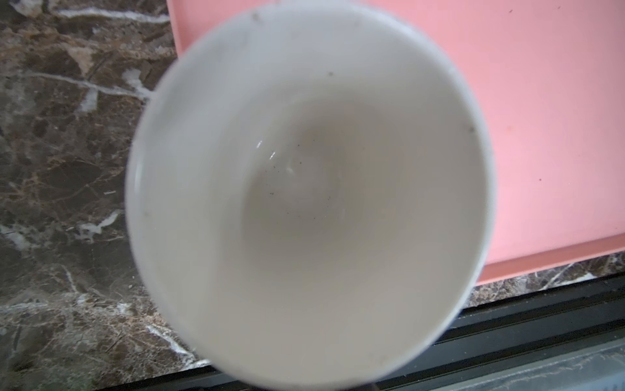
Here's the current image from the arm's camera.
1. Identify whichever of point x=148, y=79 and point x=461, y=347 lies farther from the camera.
point x=461, y=347
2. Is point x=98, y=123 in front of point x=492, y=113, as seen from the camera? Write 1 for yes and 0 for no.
1
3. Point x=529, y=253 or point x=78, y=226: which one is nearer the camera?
point x=78, y=226
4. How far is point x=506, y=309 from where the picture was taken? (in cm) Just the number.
19.0
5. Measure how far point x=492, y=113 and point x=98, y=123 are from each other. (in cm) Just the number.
27.1
